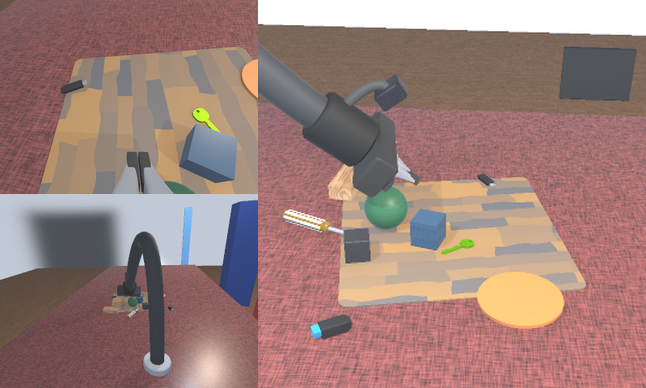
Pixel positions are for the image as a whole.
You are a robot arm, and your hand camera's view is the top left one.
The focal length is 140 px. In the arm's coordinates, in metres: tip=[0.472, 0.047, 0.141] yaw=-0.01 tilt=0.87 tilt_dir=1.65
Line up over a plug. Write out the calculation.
Plug: at (73, 86)
Where the gripper would land, going straight down: (138, 167)
Error right in the picture: about -0.099 m
Error up in the picture: about 0.114 m
Picture right, in the arm's axes = (cos(yaw), sin(yaw)) = (cos(-0.01), sin(-0.01)) = (1.000, -0.010)
Picture up, in the arm's axes = (-sin(yaw), cos(yaw)) = (0.010, 1.000)
Move = error right * picture right + error up * picture up = -0.099 * (1.000, -0.010) + 0.114 * (0.010, 1.000) = (-0.098, 0.115) m
Goal = tip + move = (0.472, 0.047) + (-0.098, 0.115) = (0.374, 0.162) m
Distance to move = sqrt((-0.098)^2 + 0.115^2) = 0.151 m
Lined up already (within 0.02 m)? 0.151 >= 0.02, so no
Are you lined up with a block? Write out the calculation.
Block: at (210, 154)
Where the gripper would land, going straight down: (138, 167)
Error right in the picture: about 0.064 m
Error up in the picture: about 0.005 m
Picture right, in the arm's axes = (cos(yaw), sin(yaw)) = (cos(-0.01), sin(-0.01)) = (1.000, -0.010)
Picture up, in the arm's axes = (-sin(yaw), cos(yaw)) = (0.010, 1.000)
Move = error right * picture right + error up * picture up = 0.064 * (1.000, -0.010) + 0.005 * (0.010, 1.000) = (0.064, 0.004) m
Goal = tip + move = (0.472, 0.047) + (0.064, 0.004) = (0.536, 0.051) m
Distance to move = sqrt(0.064^2 + 0.004^2) = 0.064 m
Lined up (within 0.02 m)? 0.064 >= 0.02, so no
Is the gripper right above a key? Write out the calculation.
Key: at (203, 118)
Where the gripper would land, going straight down: (138, 167)
Error right in the picture: about 0.083 m
Error up in the picture: about 0.055 m
Picture right, in the arm's axes = (cos(yaw), sin(yaw)) = (cos(-0.01), sin(-0.01)) = (1.000, -0.010)
Picture up, in the arm's axes = (-sin(yaw), cos(yaw)) = (0.010, 1.000)
Move = error right * picture right + error up * picture up = 0.083 * (1.000, -0.010) + 0.055 * (0.010, 1.000) = (0.084, 0.054) m
Goal = tip + move = (0.472, 0.047) + (0.084, 0.054) = (0.556, 0.101) m
Distance to move = sqrt(0.084^2 + 0.054^2) = 0.100 m
Lined up (within 0.02 m)? 0.100 >= 0.02, so no
